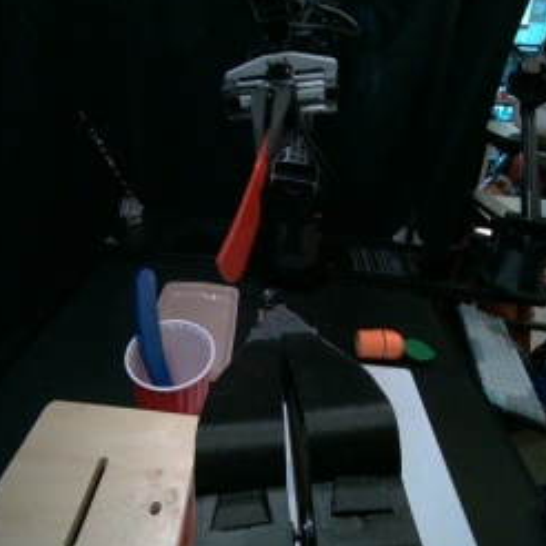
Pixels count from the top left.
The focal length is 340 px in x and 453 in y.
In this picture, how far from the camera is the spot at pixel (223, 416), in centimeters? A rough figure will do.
Approximately 8 cm.

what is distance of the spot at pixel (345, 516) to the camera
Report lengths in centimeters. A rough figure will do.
Approximately 7 cm.

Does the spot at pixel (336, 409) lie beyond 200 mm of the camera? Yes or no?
No.

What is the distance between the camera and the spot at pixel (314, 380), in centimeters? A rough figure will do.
Approximately 9 cm.

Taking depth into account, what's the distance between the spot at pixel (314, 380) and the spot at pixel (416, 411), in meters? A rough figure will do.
Approximately 0.42 m.

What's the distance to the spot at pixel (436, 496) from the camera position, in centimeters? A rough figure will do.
Approximately 36 cm.

